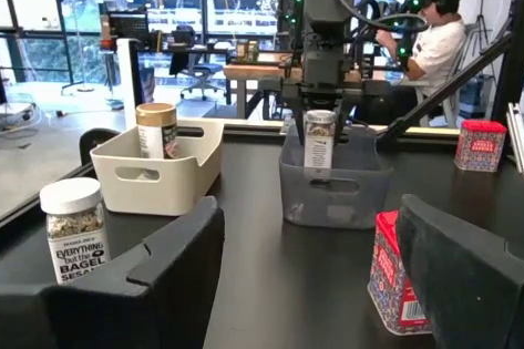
### Would the gripper be moving away from the white-lidded jar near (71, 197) if it shifted to the right?
[a] Yes
[b] No
[a]

### is the robot hand on the right or left of the white tray near (137, 193) in this shot?
[a] left
[b] right
[b]

### Picture the gripper moving 20 centimeters forward the way it points: would its fingertips end up past the white tray near (137, 193)?
[a] Yes
[b] No
[b]

### If the white-lidded jar were picked up and set down at the grey bin near (332, 197), which way would it have moved across the image: left or right?
[a] right
[b] left
[a]

### If the gripper travels 17 centimeters the way it's pointing, do its fingertips stop short of the point level with the grey bin near (332, 197)?
[a] No
[b] Yes
[b]

### Versus the white-lidded jar, is the grey bin near (332, 197) closer or farther in camera depth?
[a] closer
[b] farther
[b]

